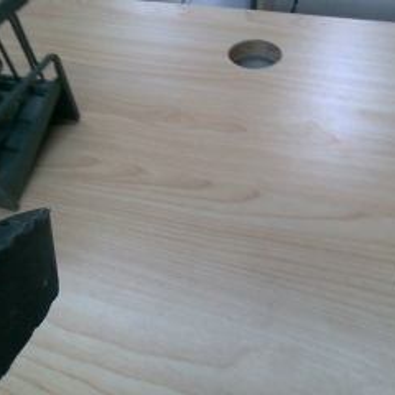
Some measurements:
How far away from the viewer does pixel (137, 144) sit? Approx. 0.268 meters
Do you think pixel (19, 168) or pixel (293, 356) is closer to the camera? Pixel (293, 356)
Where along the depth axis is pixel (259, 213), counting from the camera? Approx. 0.223 meters
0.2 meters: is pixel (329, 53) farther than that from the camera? Yes
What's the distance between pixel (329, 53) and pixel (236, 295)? Approx. 0.248 meters
